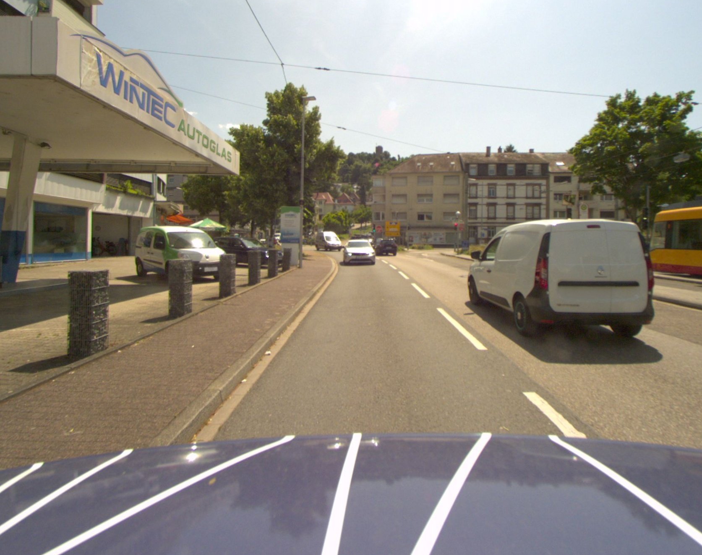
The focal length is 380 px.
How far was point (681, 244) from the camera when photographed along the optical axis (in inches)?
650

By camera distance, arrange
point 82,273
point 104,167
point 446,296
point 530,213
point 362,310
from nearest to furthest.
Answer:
point 362,310 < point 446,296 < point 104,167 < point 82,273 < point 530,213

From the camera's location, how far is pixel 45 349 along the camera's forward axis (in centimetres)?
544

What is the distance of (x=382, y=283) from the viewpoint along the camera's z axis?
13735 mm

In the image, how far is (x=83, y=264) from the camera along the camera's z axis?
19187mm

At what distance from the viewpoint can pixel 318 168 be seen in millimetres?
29585

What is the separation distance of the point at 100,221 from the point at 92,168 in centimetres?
1511

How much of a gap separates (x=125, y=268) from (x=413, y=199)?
5052cm

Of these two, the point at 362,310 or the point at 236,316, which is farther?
the point at 362,310

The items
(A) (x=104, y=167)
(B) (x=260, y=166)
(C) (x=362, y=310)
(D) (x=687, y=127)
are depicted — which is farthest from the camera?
(B) (x=260, y=166)

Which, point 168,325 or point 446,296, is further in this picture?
point 446,296

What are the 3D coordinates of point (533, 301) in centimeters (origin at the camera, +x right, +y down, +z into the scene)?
(250, 31, 523)

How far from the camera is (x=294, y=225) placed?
19.7 m

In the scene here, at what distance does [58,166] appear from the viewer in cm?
1249

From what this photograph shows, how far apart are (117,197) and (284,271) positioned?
13.5 meters

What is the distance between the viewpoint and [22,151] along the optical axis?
31.7ft

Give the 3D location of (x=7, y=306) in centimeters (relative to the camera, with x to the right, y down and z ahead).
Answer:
(-748, 59, 859)

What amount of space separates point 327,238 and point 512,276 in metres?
39.1

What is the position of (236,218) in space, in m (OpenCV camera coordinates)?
(-13.51, -7.11, 45.20)

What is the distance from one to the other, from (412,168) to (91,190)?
2020 inches

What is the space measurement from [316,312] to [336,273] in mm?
9038

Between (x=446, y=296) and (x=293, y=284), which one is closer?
(x=446, y=296)

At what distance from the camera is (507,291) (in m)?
6.28
